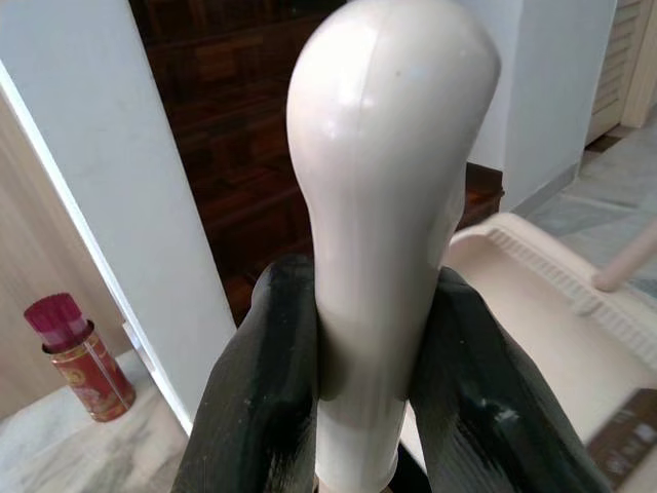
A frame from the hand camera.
From the viewpoint of this photo, the spot at pixel (94, 140) is 53.0 centimeters away.
When the spot at pixel (86, 201) and the spot at pixel (23, 412) are compared by camera distance, the farther is the spot at pixel (23, 412).
The distance from the camera to the spot at pixel (72, 288) is 102.3 centimeters.
The spot at pixel (23, 412) lies at a distance from the spot at pixel (72, 288) of about 34.2 centimeters.
Between the spot at pixel (168, 294) and the spot at pixel (39, 388), the one that lies farther from the camera is the spot at pixel (39, 388).
The spot at pixel (168, 294) and the spot at pixel (94, 140) are 26.1 centimeters apart.
